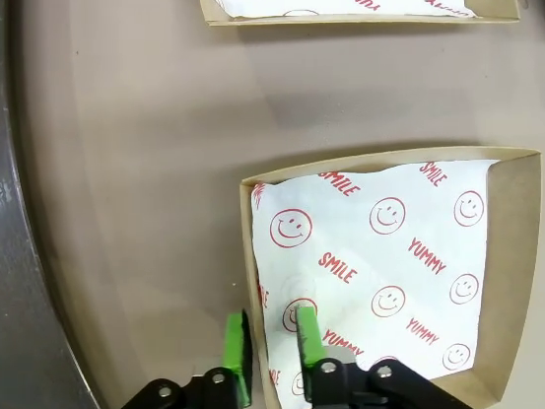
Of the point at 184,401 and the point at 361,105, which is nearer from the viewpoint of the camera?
the point at 184,401

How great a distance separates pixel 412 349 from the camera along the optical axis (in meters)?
0.18

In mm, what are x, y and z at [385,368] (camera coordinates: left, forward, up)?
(-34, 94, -48)

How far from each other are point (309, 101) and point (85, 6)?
0.371 ft

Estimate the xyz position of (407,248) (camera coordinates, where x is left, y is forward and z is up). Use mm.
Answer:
(-65, 163, -21)

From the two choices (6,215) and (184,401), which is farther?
(6,215)

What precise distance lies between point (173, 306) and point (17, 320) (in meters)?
0.10

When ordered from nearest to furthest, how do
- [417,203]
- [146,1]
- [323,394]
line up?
[323,394] < [146,1] < [417,203]

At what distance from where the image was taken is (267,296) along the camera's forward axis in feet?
0.52

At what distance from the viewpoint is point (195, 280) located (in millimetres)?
160

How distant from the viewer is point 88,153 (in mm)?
144

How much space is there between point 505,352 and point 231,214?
0.541 feet

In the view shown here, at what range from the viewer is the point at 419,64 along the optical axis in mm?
145

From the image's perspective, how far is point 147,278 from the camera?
0.519ft

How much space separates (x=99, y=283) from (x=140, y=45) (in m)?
0.11

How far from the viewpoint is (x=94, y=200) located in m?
0.15

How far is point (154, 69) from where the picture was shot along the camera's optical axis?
0.14 m

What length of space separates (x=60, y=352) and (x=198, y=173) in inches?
5.08

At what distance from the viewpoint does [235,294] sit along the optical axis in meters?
0.16

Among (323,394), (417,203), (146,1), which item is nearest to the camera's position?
(323,394)

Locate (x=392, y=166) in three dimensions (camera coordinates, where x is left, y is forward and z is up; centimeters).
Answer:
(-5.2, 14.8, 1.7)

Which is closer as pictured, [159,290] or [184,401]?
[184,401]

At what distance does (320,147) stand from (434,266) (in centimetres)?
8.4
